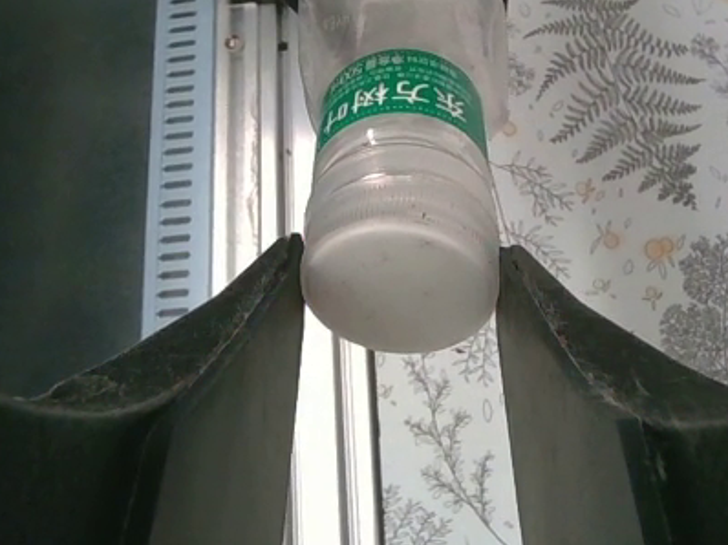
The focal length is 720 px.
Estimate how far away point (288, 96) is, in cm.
45.6
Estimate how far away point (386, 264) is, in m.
0.135
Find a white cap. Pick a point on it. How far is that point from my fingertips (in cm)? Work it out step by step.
Where the fingertips would meet: pixel (403, 258), depth: about 14.9 cm
White cap: pixel (401, 245), depth: about 13.3 cm
Forward = object depth - fingertip depth = 13.3 - 14.9 = -1.6 cm
Right of the fingertips: about 0.0 cm
Down from the fingertips: about -0.4 cm
Straight-line distance = sqrt(forward^2 + right^2 + down^2) = sqrt((-1.6)^2 + 0.0^2 + (-0.4)^2) = 1.6 cm
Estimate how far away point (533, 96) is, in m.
0.443
